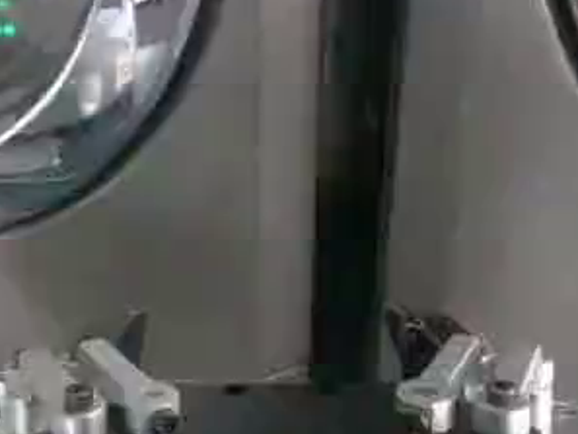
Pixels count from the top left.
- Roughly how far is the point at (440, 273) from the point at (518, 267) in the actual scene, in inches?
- roughly 2.6 in
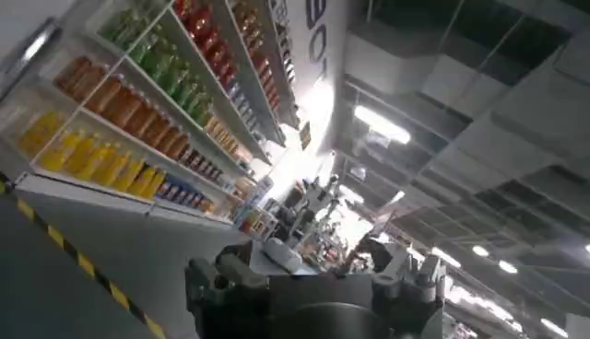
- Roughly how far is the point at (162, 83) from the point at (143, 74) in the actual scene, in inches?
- roughly 8.7 in
